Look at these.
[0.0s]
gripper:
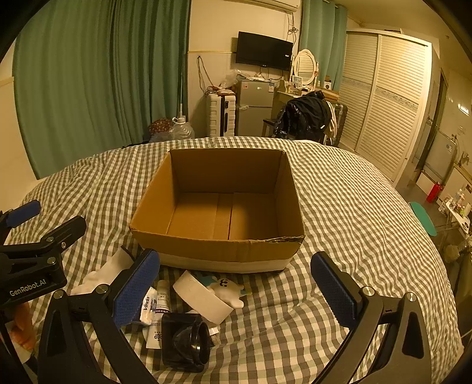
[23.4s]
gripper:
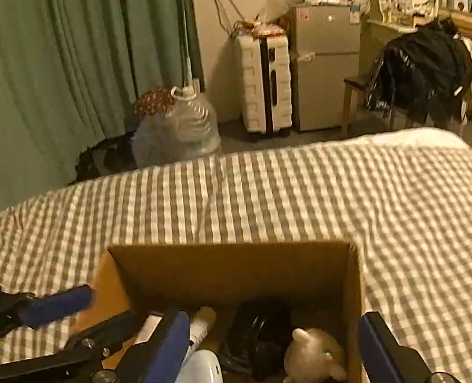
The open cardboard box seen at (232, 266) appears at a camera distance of 267 millimeters.
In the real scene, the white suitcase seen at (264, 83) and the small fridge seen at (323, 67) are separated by 374 millimeters, point to point.
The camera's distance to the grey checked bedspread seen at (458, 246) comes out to 347 millimeters.
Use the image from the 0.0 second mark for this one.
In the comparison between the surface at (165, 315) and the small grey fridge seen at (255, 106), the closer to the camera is the surface at (165, 315).
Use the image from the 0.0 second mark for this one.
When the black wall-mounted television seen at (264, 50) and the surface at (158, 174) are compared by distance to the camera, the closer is the surface at (158, 174).
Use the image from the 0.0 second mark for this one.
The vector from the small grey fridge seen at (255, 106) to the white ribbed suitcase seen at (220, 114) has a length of 413 millimeters.
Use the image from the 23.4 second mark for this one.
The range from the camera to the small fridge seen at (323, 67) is 1781 millimeters.
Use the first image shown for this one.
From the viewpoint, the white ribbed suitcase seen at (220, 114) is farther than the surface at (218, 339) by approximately 1579 millimeters.
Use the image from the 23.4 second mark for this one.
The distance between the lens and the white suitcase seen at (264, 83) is 1770 millimeters.
